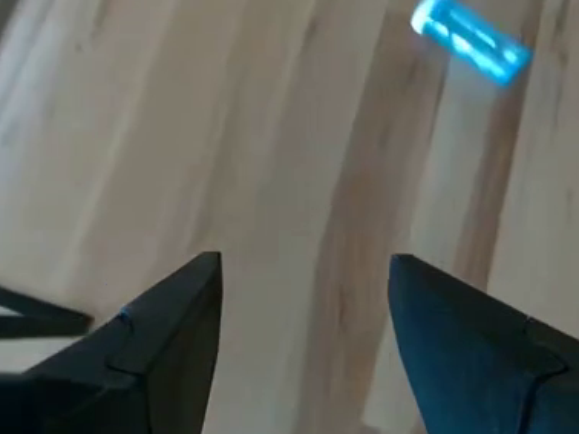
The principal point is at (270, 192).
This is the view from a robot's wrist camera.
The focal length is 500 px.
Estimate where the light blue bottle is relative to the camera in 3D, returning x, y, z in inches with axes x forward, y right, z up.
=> [10.8, 3.8, 3.7]
